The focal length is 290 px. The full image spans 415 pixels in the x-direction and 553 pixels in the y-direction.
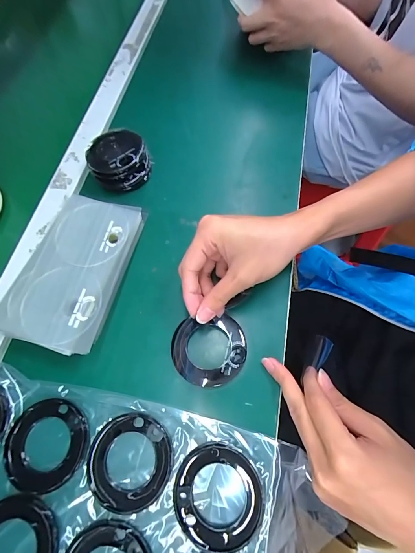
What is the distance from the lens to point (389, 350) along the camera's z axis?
1.292 feet

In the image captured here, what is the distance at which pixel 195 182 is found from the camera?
0.394 metres

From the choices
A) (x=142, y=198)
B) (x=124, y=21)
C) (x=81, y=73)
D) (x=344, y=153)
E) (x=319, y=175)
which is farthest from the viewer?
(x=81, y=73)

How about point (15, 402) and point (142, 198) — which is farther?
point (142, 198)

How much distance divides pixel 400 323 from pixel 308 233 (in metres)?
0.236

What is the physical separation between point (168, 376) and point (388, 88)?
1.702 feet

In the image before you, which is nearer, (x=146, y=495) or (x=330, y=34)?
(x=146, y=495)

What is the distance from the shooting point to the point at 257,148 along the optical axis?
16.76 inches

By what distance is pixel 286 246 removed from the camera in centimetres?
27.3

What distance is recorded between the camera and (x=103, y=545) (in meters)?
0.243

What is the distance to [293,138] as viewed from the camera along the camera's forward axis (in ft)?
1.410

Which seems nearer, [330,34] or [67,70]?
[330,34]

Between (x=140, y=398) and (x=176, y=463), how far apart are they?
0.067 m

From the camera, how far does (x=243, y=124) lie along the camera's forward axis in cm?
45.5

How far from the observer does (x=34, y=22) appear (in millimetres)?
928

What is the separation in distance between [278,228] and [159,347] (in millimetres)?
174

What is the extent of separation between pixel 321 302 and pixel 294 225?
24.1cm

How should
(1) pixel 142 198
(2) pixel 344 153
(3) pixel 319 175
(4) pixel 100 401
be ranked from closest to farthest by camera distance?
(4) pixel 100 401 < (1) pixel 142 198 < (2) pixel 344 153 < (3) pixel 319 175

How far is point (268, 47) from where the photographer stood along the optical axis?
1.542 ft

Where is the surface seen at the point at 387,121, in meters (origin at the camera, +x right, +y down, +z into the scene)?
(0.332, -0.287, 0.536)

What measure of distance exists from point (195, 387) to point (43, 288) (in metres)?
0.194

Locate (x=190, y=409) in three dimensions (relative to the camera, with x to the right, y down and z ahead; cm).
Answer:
(-1.7, 13.1, 28.5)

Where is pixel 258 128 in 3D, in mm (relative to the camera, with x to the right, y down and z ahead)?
(79, -230, 450)
